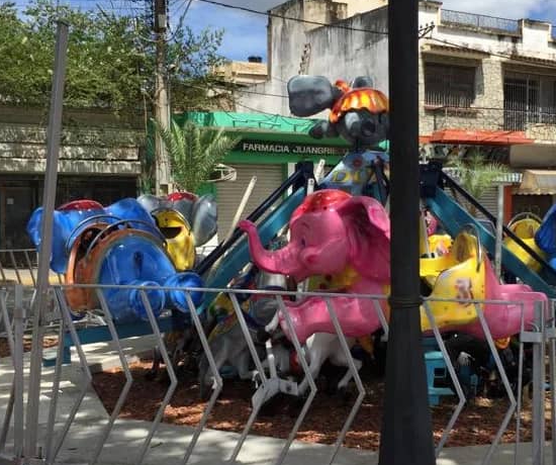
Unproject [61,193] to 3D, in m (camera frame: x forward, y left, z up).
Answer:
(21.11, 5.64, 1.00)

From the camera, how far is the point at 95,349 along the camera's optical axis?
29.0 ft

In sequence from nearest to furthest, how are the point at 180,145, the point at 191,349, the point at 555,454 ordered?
the point at 555,454 → the point at 191,349 → the point at 180,145

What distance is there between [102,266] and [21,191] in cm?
1529

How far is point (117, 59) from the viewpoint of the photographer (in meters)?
20.3

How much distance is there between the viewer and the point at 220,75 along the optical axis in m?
23.1

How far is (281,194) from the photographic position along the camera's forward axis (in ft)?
25.5

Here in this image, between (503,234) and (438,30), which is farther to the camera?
(438,30)

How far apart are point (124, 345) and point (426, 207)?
12.8 ft

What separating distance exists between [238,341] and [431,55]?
22084mm

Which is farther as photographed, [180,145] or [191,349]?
[180,145]

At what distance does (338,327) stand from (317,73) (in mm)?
25411

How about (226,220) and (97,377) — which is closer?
(97,377)

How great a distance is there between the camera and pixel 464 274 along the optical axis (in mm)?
5681

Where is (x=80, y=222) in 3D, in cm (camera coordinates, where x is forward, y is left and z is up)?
(739, 180, 8)

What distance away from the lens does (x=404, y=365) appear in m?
3.08

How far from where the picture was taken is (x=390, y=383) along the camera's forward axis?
3.11 metres

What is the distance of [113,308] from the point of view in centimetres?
619

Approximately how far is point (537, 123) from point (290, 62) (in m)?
9.45

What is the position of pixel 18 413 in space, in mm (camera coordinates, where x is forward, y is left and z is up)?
(4115, 1328, -933)

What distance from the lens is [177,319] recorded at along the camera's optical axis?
678cm

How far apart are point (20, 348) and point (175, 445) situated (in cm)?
154

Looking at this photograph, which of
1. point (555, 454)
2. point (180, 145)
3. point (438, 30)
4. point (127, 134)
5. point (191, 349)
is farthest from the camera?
point (438, 30)
